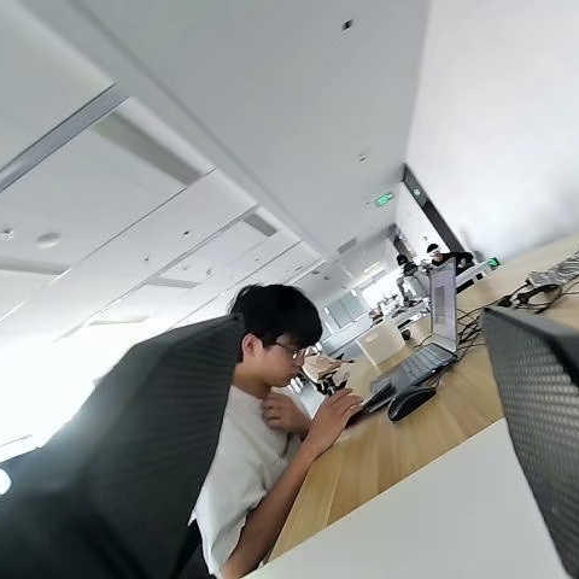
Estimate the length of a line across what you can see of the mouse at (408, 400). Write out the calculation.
Actual size: about 9.5 cm
Endpoints: (388, 415), (426, 387)
Size in the image = sqrt((426 - 388)^2 + (415 - 387)^2) = 47 px
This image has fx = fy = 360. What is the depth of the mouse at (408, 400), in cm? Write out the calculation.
Depth = focal length * actual size / size in the image = 360 * 9.5 / 47 = 72.8 cm
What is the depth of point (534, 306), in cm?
83.9
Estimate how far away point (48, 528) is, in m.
0.047
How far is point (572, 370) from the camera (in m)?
0.062
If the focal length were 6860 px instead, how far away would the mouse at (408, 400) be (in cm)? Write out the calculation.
Depth = focal length * actual size / size in the image = 6860 * 9.5 / 47 = 1386.6 cm
